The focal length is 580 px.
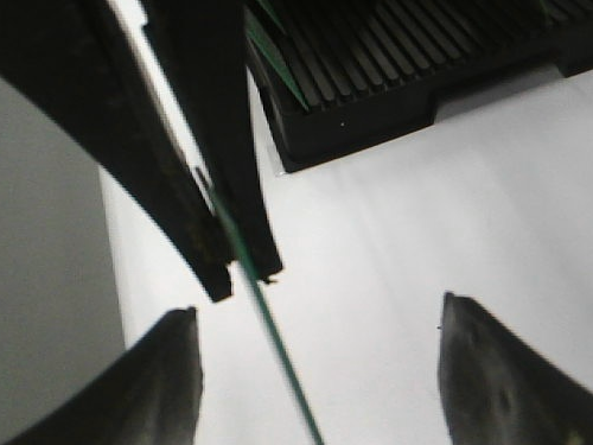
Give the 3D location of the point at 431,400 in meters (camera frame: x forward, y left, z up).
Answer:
(0.258, -0.058, -0.077)

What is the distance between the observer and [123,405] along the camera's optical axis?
8.3 centimetres

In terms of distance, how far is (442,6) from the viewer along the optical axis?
352mm

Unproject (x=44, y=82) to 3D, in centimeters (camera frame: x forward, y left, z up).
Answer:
(9.9, 4.3, 2.4)

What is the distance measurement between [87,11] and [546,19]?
0.30 m

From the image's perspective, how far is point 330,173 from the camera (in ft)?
1.10

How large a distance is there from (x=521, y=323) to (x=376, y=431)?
0.08 metres

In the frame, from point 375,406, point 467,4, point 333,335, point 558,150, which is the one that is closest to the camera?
point 375,406

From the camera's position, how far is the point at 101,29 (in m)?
0.10

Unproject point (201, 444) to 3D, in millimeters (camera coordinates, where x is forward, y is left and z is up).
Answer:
(264, 41, -96)

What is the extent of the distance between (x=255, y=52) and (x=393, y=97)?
0.09 m

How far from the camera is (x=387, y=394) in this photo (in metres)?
0.26

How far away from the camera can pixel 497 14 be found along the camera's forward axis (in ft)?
1.11

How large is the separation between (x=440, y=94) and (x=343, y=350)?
15.7 cm

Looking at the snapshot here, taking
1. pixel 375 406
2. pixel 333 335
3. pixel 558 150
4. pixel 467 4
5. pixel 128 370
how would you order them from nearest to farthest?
pixel 128 370 → pixel 375 406 → pixel 333 335 → pixel 558 150 → pixel 467 4

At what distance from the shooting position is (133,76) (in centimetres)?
10.5

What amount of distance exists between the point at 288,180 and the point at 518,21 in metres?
0.16

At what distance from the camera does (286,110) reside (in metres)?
0.32

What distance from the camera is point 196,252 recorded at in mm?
118

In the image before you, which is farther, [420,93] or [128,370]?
[420,93]

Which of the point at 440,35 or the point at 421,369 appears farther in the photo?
the point at 440,35

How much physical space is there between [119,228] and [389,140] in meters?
0.16

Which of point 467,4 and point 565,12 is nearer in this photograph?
point 565,12
